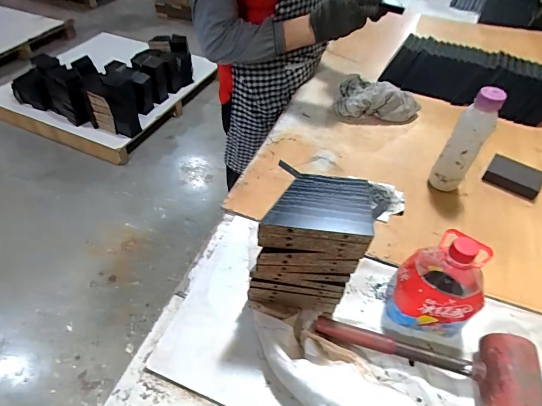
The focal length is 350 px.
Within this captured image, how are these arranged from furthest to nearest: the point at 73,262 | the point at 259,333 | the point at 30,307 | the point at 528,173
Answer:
the point at 73,262 > the point at 30,307 > the point at 528,173 > the point at 259,333

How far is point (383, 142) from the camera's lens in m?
0.822

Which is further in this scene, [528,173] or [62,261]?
[62,261]

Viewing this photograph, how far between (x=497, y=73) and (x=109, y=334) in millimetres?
1456

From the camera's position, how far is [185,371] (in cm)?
45.9

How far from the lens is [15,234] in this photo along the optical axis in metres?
1.616

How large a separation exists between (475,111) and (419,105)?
10.88 inches

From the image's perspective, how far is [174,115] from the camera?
7.155 feet

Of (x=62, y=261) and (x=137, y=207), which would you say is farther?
(x=137, y=207)

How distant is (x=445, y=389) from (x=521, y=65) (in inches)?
31.00

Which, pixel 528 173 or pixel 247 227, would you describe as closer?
pixel 247 227

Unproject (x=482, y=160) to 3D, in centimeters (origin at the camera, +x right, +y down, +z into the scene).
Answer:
(43.9, -8.6, 75.2)

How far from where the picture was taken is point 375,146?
0.810m

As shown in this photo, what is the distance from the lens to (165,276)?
1460 millimetres

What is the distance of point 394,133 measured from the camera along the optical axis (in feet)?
2.763

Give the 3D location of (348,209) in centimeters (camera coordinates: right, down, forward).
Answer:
(9.3, 0.8, 42.9)

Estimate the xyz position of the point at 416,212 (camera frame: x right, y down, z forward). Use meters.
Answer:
(0.272, 0.020, 0.669)

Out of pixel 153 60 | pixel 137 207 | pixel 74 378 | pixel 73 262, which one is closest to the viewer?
pixel 74 378

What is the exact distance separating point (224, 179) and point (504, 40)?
125.5 cm

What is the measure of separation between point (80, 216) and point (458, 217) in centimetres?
167.6

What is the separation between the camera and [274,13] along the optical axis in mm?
830

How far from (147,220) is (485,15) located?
159.4cm

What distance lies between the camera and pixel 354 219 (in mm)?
418
